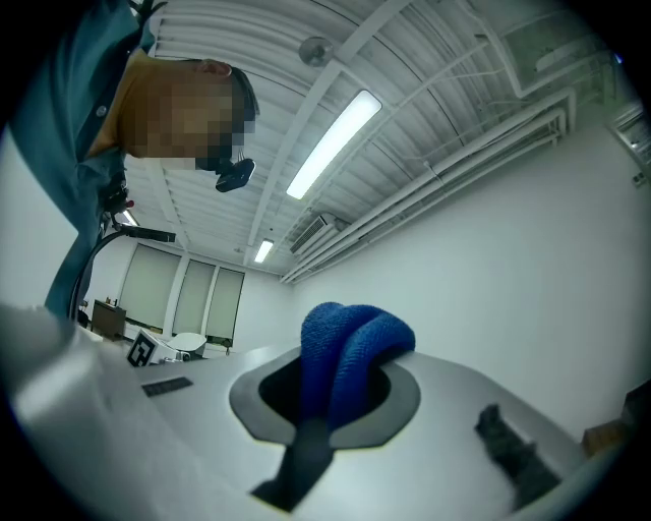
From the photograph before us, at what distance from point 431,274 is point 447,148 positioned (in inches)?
55.49

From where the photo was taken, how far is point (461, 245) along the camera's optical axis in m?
1.231

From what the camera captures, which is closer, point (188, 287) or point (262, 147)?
point (262, 147)

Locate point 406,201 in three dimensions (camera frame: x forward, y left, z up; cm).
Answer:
(154.3, -86.7, 65.9)

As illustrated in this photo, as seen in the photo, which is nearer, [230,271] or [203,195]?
[203,195]

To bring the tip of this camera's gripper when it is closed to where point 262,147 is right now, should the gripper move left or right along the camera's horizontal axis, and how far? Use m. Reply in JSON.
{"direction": "left", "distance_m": 0.717}

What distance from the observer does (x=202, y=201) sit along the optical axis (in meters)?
1.986

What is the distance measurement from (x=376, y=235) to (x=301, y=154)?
4.793 feet

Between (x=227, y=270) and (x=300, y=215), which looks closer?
(x=300, y=215)

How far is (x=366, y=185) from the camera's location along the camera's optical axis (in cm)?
183.8

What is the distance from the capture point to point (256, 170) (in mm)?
1630

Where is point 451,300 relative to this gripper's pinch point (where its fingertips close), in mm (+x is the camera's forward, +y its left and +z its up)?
(1097, -1170, -326)

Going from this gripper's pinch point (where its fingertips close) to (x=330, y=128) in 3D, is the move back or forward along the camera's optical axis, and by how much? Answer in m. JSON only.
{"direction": "forward", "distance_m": 0.814}

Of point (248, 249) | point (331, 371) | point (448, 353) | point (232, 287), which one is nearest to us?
point (331, 371)

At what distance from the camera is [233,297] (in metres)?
3.661

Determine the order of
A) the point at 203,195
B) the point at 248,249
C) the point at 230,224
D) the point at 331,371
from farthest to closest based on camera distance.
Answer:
the point at 248,249
the point at 230,224
the point at 203,195
the point at 331,371

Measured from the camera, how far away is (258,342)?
11.554ft

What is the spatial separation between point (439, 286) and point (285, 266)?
3623 mm

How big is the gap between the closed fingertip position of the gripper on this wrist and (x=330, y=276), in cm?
303.7

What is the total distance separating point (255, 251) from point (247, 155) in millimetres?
2293

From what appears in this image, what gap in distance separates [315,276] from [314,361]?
3.595 m

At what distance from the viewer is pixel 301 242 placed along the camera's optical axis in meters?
2.748

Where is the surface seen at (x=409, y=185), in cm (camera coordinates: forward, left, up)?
(135.5, -81.6, 76.2)

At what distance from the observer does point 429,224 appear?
5.211ft

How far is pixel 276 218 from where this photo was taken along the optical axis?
2442 mm

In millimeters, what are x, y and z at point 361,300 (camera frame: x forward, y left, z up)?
(2235, -493, -601)

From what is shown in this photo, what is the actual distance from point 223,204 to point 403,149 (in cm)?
260.9
